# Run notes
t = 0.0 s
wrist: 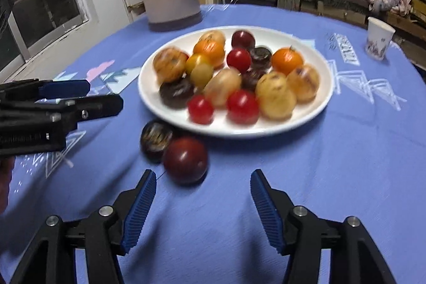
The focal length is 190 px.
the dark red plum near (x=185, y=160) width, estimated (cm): 3.9
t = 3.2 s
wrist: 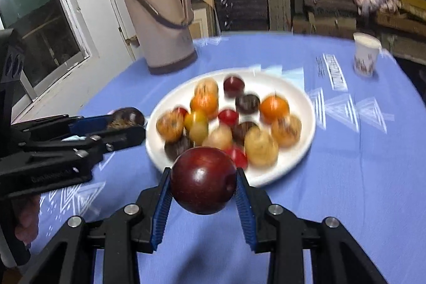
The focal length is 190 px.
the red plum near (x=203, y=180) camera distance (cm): 10.2
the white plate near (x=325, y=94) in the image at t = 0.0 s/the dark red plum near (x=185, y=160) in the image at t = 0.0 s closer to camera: dark red plum
